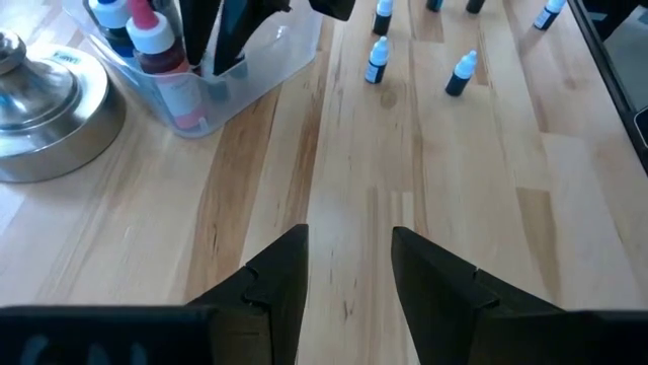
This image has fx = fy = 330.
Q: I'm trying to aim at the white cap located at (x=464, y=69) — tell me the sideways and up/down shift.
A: Needs 5 in to the right and 2 in up to point at the white cap located at (x=464, y=69).
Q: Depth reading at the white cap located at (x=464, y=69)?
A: About 13 in from the camera.
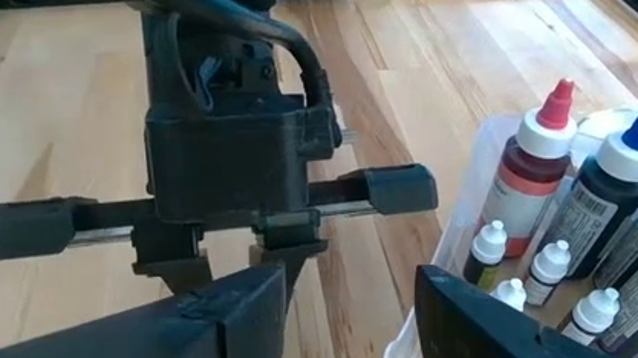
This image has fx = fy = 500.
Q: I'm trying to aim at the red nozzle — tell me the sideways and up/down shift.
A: Needs 4 in to the right and 0 in up to point at the red nozzle.
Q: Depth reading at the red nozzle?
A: About 10 in from the camera.
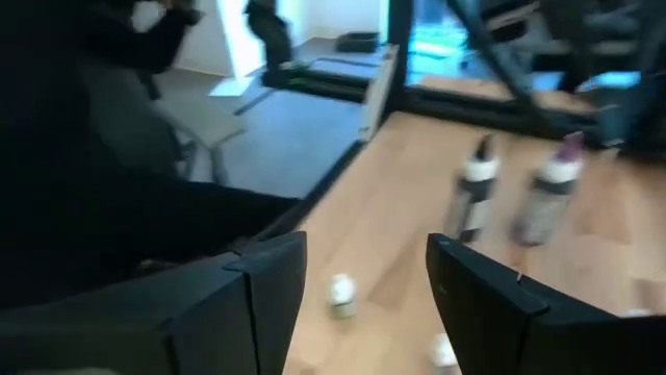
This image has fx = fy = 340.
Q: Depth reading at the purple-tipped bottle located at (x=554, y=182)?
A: About 11 in from the camera.
